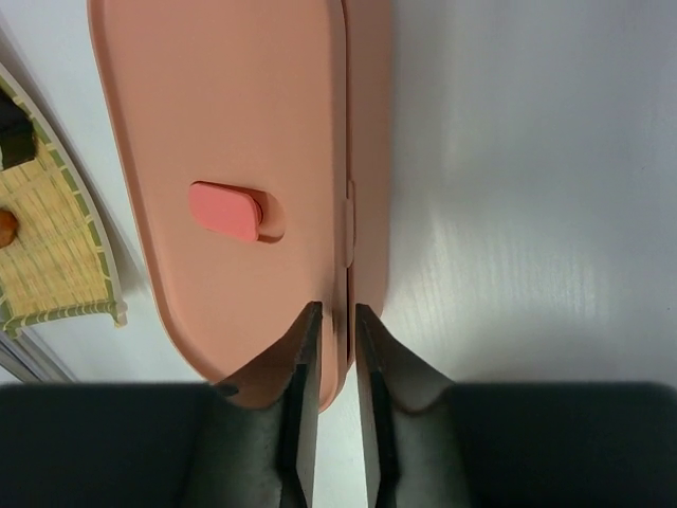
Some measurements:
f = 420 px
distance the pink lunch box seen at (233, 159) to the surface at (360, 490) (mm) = 248
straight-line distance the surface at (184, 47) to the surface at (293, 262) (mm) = 82
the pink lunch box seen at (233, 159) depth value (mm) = 147
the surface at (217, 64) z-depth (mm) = 135
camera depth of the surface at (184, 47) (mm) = 138
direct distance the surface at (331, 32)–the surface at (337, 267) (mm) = 70
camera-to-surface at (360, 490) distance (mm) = 288
